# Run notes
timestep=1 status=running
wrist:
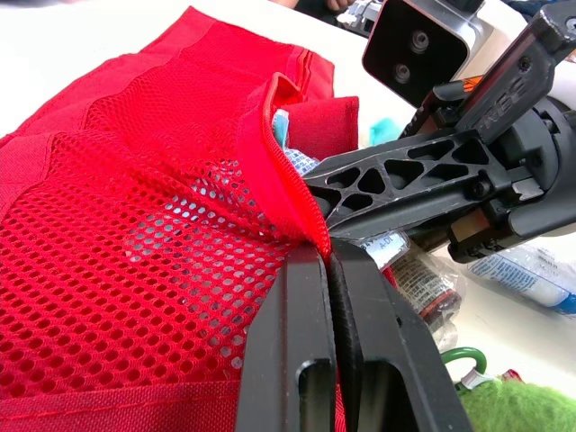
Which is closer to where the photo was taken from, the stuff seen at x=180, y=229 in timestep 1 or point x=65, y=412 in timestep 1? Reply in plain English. Between the stuff seen at x=180, y=229 in timestep 1 and point x=65, y=412 in timestep 1, the one closer to the camera is point x=65, y=412 in timestep 1.
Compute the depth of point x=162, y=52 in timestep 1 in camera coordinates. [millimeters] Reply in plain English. The distance between the lens and point x=162, y=52 in timestep 1 is 323 mm.
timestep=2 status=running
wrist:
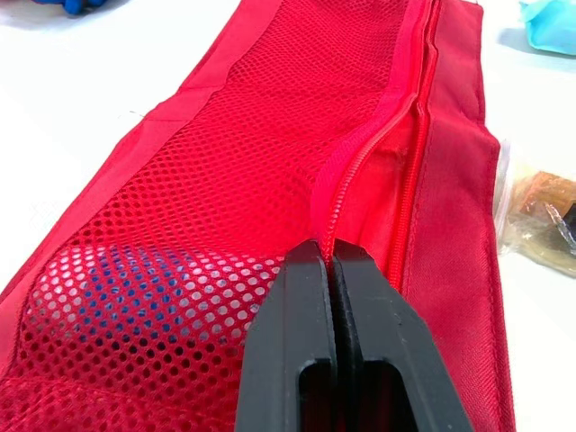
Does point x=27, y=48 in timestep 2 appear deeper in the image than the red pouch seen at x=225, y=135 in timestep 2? Yes.
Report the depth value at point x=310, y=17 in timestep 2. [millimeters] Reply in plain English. Along the camera's viewing axis, point x=310, y=17 in timestep 2 is 228 mm out.
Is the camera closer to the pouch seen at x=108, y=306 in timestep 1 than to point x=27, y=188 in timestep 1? Yes.
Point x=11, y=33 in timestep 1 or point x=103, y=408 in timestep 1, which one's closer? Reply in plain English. Of point x=103, y=408 in timestep 1 and point x=11, y=33 in timestep 1, the shallower in depth is point x=103, y=408 in timestep 1.
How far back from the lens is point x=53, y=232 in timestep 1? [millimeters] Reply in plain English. Point x=53, y=232 in timestep 1 lies at roughly 123 mm from the camera.
